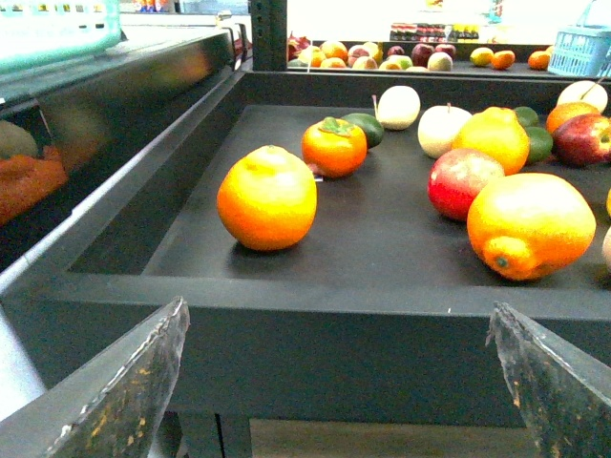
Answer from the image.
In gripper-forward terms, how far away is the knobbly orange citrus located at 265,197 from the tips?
about 8.2 inches
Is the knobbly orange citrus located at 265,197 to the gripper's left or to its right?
left
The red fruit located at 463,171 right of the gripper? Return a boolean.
true
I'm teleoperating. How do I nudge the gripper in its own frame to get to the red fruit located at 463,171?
5.9 inches right / 2.6 inches down / 11.1 inches forward
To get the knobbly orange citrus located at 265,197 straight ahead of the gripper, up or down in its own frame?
down
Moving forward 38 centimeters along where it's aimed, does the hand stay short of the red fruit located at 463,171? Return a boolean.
false
